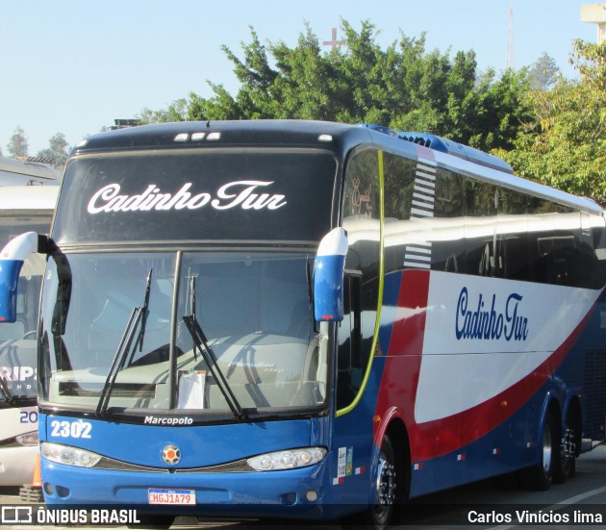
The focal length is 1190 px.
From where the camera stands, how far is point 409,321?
1084 cm

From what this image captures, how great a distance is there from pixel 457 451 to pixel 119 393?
440 cm

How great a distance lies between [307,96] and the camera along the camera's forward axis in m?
42.2

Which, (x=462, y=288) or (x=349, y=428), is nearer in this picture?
(x=349, y=428)

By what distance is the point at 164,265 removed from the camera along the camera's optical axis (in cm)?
927

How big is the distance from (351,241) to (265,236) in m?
0.72

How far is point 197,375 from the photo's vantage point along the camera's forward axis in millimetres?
8991

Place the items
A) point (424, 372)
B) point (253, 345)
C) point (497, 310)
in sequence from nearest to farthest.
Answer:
point (253, 345) < point (424, 372) < point (497, 310)

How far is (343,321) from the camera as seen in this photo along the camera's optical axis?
9250 millimetres

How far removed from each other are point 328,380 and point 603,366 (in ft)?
32.7

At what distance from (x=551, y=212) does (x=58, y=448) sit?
8.73 metres

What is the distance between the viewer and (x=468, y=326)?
12501 mm

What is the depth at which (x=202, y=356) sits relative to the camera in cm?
897

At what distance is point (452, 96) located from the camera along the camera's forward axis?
41444mm

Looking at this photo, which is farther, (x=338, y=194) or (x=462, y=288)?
(x=462, y=288)

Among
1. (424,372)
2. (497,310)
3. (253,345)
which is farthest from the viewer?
(497,310)

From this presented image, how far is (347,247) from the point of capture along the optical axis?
8860 millimetres

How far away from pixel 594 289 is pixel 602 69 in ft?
50.2

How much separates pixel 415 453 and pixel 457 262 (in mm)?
2218

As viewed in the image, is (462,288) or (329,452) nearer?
(329,452)

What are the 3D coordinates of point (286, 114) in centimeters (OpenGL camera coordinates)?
(-59, 526, -4178)

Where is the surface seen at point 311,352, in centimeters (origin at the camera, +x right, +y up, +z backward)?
(6, -66, -898)

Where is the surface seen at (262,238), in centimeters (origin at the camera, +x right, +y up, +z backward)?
(-32, 21, -921)
